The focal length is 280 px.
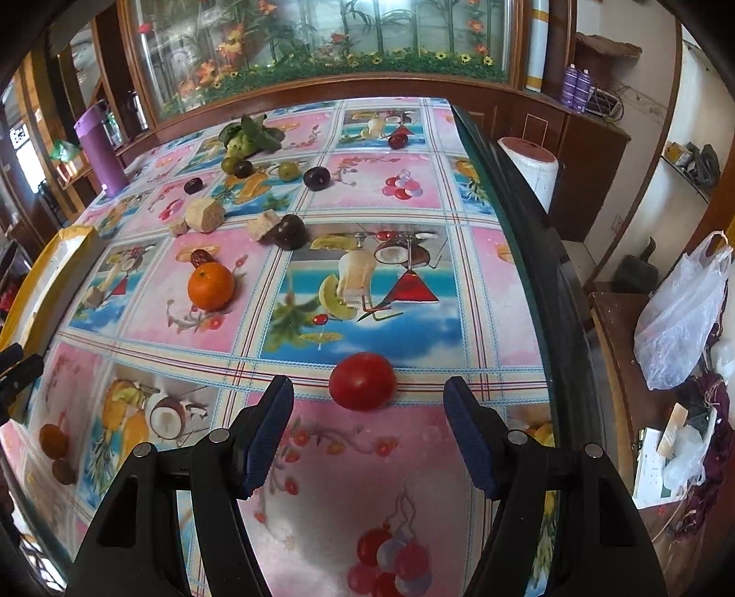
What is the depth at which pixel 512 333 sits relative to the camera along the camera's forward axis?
0.161 metres

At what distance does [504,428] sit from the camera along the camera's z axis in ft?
0.257

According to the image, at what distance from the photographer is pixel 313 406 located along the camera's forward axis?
5.72 inches

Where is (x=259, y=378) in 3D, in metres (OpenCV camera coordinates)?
(-0.063, 0.043, 0.156)

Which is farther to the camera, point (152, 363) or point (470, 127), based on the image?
point (470, 127)

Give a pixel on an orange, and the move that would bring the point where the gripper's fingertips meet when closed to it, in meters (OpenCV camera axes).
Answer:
(210, 285), offset (-0.106, -0.051, 0.042)

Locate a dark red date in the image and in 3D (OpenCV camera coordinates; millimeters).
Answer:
(201, 257), at (-134, -40, 202)

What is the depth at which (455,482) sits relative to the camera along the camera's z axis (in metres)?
0.115

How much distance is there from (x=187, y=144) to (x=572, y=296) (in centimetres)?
67.8

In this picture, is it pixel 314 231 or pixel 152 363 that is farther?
pixel 314 231

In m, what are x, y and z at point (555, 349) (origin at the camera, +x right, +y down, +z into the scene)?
(0.121, 0.027, 0.149)

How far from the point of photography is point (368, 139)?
1.148 ft

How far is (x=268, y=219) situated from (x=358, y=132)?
0.846 ft

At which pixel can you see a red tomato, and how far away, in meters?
[362, 381], 0.127 meters

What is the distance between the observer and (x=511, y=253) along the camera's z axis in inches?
7.98

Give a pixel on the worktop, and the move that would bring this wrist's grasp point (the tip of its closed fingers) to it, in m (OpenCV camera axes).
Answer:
(496, 284), offset (0.092, -0.052, 0.056)

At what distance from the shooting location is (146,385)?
0.504 feet

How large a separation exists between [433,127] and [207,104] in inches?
50.20

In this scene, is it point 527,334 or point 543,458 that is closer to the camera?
point 543,458

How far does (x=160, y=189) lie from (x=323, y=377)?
0.432 m

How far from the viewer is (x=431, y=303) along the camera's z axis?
18.0cm
